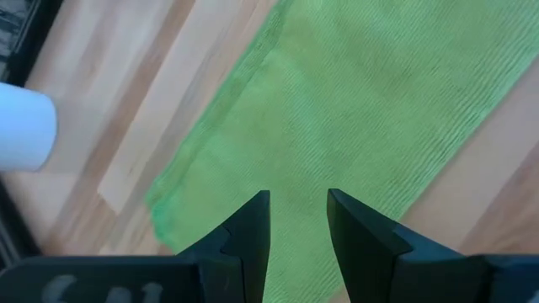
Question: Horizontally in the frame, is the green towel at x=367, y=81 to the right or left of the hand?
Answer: right

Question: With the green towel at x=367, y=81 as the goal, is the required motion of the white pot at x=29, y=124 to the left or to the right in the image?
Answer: right

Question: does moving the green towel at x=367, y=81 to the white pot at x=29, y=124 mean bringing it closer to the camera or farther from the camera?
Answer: farther

